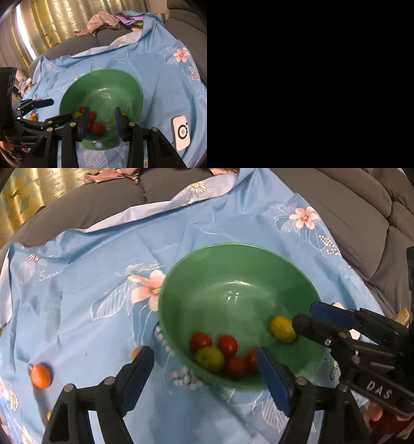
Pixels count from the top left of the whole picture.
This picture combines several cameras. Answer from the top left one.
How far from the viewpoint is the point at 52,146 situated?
44mm

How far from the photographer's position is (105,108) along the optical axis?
0.763ft

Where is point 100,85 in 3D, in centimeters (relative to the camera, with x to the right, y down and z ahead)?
(-1.0, -1.2, 26.7)

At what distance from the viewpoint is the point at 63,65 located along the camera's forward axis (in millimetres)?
523

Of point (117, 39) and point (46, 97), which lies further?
point (117, 39)

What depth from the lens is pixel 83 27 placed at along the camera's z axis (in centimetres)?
73.7

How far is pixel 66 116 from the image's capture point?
12.2 centimetres

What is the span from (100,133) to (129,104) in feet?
0.360

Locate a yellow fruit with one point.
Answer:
[124, 113]

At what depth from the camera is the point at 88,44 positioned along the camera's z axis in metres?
0.510

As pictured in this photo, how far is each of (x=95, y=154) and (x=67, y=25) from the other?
1.149m

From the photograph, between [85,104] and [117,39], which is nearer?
[85,104]

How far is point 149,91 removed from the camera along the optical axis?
232 mm

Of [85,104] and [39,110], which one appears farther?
[39,110]

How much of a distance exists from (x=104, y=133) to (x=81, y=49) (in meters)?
0.550

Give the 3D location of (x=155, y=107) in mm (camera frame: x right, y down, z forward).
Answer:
(150, 54, 189)

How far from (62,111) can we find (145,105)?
22.9 centimetres

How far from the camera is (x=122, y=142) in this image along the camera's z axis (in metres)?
0.152

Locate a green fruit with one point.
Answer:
[76, 114]
